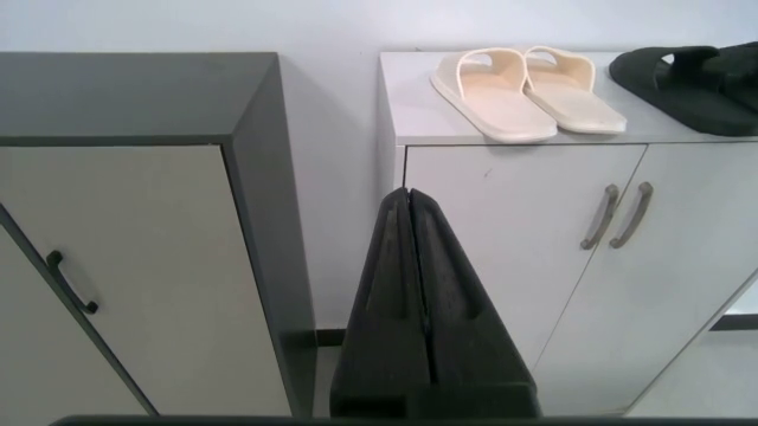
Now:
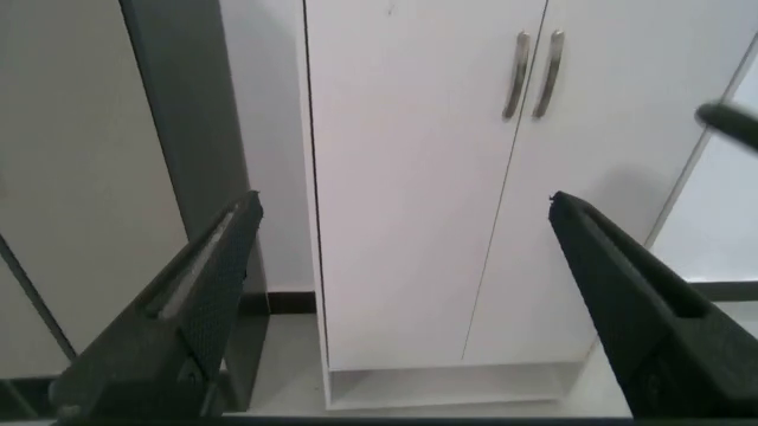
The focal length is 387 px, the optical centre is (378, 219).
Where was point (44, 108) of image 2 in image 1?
[137, 243]
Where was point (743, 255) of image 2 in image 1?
out of view
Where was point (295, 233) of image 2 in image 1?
[344, 283]
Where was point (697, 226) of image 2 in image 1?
hidden
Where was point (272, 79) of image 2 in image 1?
[332, 156]
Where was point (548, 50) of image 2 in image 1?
[636, 195]
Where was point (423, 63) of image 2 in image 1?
[511, 211]
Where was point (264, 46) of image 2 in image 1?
[325, 128]
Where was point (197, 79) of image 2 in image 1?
[269, 186]
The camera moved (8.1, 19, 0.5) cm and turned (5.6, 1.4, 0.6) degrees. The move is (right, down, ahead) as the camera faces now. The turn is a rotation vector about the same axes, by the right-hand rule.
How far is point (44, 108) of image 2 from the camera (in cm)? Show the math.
Same point in image 1: (137, 243)
Lens distortion: small
With the camera's turn undone = (137, 243) rotated by (-5.6, -1.4, -0.6) degrees = (121, 285)
Shift in y = 285 - 108 = 177 px
Pixels from centre = 285 - 219 = 66 px
Depth = (focal length × move down - pixels from centre × move ahead) / shift = (387 × 19 - 66 × 0.5) / 177 = (7353 - 33) / 177 = 7320 / 177 = 41.4 cm
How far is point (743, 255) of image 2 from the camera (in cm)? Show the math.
Same point in image 1: out of view, so can't triangulate
Estimated depth ≈ 91.2 cm
